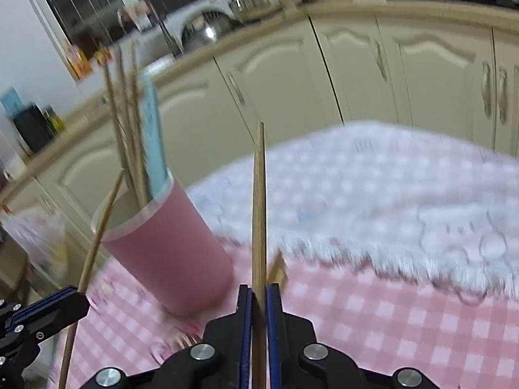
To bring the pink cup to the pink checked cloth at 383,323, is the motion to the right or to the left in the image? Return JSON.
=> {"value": "right"}
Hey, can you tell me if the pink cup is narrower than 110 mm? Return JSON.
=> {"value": true}
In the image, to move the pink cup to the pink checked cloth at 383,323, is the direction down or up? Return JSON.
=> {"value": "down"}
